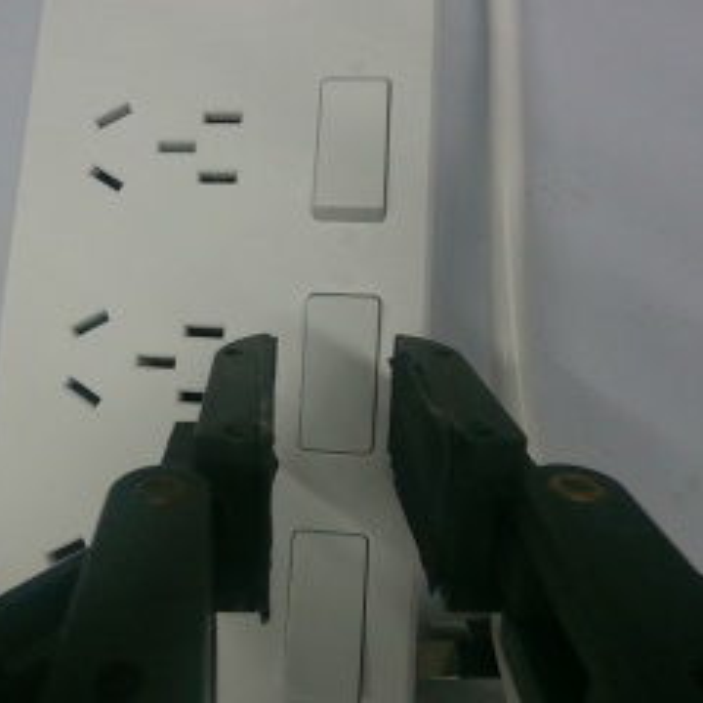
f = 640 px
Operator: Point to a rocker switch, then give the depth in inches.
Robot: (341, 370), 5 inches
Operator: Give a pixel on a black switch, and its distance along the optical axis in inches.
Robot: I can't see the black switch here.
